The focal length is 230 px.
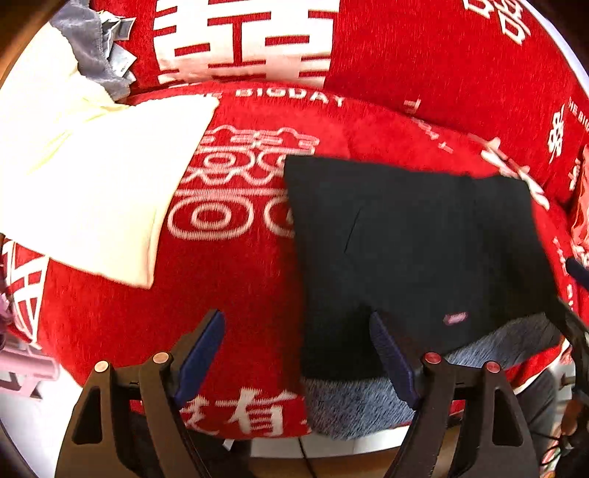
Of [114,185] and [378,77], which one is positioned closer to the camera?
[114,185]

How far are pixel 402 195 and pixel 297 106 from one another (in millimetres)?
268

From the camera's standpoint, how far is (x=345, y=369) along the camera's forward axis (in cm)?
11.5

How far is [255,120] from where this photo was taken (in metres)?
0.279

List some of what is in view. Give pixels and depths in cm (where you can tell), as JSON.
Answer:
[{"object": "red sofa cover", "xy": [228, 279], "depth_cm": 17.4}, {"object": "folded cream cloth", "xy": [88, 176]}, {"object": "grey garment", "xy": [88, 47]}, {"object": "black pants", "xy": [412, 239], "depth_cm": 14.7}, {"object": "red packet", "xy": [582, 206]}]

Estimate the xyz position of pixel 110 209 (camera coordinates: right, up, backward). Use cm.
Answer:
(-19.1, 4.2, -17.3)

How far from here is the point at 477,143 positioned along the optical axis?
1.216 feet

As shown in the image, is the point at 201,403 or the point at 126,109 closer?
the point at 201,403

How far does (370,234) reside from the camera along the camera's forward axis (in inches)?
5.79

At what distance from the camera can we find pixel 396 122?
35.6cm

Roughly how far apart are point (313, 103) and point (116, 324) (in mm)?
416

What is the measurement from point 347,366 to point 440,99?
50.7 cm

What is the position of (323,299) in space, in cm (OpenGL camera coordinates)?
(1.6, -2.9, -13.3)

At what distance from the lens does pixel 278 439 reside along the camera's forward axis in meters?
0.163

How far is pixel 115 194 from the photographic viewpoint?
0.592ft

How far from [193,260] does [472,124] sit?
0.596 metres

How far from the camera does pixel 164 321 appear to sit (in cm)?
15.2

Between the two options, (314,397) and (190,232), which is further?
(190,232)
